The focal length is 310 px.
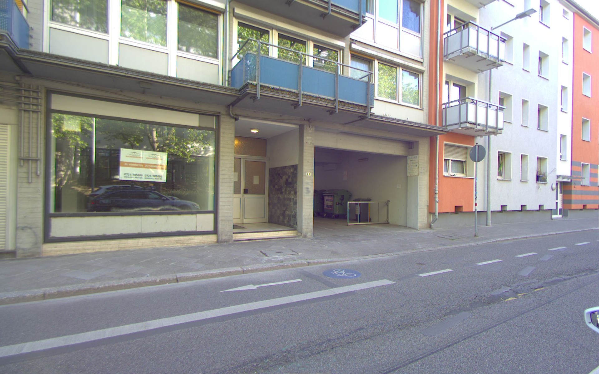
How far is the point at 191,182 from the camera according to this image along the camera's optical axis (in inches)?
429

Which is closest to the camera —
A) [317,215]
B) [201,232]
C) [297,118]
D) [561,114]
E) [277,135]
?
[201,232]

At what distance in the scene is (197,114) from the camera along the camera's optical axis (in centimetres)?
795

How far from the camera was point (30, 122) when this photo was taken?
6199mm

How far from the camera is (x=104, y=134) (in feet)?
38.8

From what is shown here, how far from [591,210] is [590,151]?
4012 millimetres

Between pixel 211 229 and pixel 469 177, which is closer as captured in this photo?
pixel 211 229

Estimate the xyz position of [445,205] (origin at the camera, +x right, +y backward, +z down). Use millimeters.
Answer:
(6000, -12788, 642)

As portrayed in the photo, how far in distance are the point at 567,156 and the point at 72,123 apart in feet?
80.2

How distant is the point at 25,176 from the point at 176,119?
3.16m

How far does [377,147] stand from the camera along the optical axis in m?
11.8

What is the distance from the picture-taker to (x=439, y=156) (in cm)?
1247

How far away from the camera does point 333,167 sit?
56.0 ft

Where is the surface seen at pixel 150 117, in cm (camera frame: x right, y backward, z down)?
(-363, -739, -165)

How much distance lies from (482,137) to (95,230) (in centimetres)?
1514

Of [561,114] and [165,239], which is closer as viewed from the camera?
[165,239]

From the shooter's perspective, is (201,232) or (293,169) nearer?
(201,232)

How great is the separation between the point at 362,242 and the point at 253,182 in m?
4.62

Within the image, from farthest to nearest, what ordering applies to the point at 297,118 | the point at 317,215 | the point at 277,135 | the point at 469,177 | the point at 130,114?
the point at 317,215 → the point at 469,177 → the point at 277,135 → the point at 297,118 → the point at 130,114

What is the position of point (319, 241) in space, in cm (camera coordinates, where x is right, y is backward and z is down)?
(49, -865, 142)

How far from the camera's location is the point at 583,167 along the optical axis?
20112mm

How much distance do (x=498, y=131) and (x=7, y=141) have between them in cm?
1564

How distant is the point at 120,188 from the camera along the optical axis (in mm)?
19104
